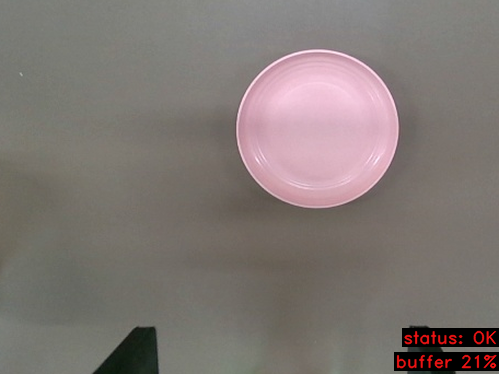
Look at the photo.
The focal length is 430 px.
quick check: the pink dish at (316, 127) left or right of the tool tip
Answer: From what I can see, right.
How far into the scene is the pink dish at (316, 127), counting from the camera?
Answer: That's 53.6 centimeters.
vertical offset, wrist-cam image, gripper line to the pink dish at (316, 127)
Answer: Moving 8.9 centimeters up aligns it.
